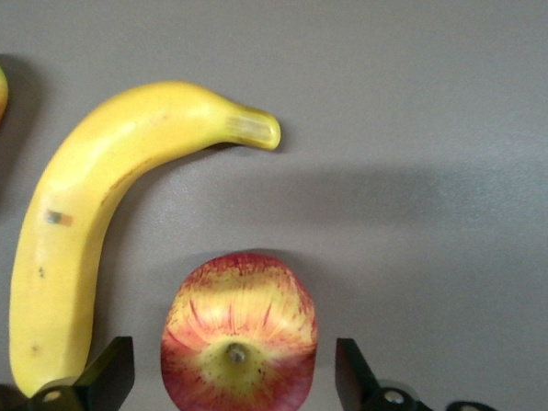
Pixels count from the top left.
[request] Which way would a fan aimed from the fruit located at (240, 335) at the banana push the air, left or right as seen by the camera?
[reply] Left
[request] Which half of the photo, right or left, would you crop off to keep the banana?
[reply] Right
